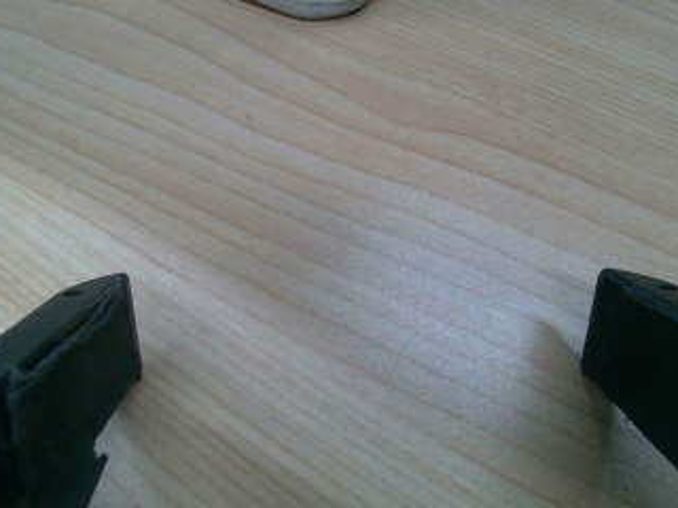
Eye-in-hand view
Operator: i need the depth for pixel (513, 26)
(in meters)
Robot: 0.147 meters or so.
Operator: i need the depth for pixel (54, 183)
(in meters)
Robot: 0.115 meters or so.
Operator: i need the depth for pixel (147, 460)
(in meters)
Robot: 0.088 meters or so.
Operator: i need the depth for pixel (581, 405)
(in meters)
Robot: 0.097 meters or so.
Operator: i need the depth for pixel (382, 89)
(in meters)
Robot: 0.133 meters or so.
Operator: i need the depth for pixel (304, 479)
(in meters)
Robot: 0.088 meters or so.
